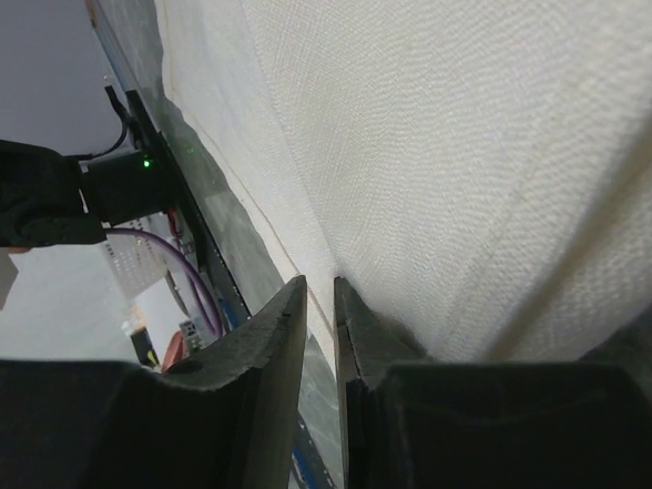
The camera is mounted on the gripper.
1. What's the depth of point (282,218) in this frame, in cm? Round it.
17 centimeters.
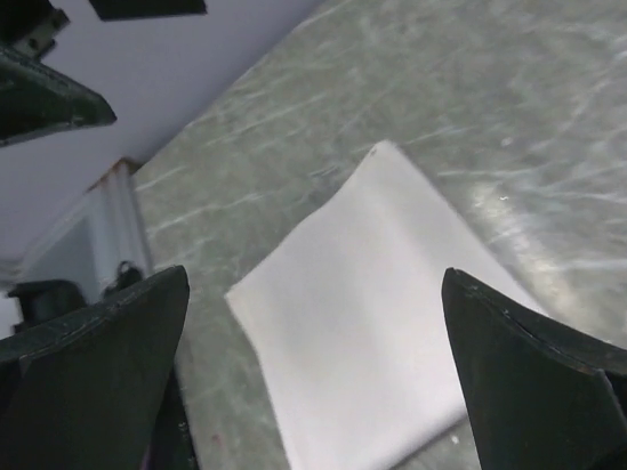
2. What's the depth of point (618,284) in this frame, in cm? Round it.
32 centimeters.
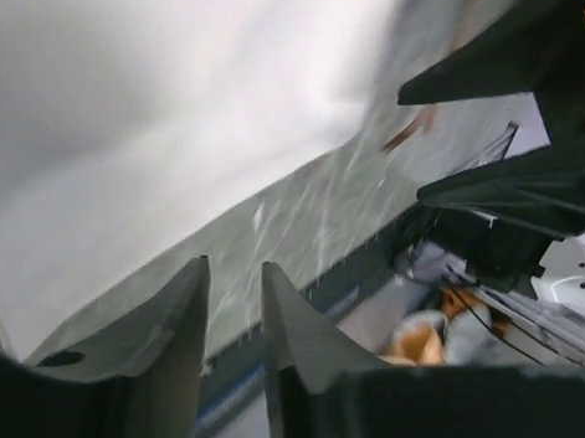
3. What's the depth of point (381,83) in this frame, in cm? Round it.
35 centimeters.
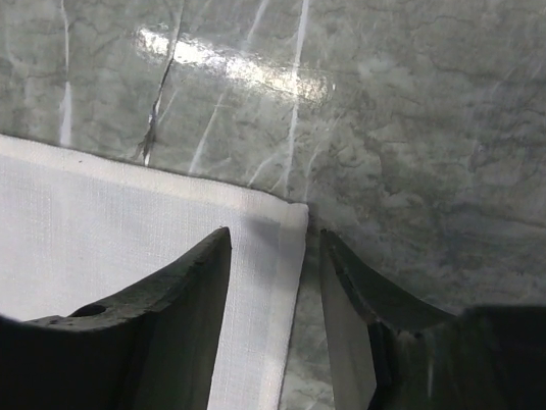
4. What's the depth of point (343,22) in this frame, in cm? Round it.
14 centimeters.
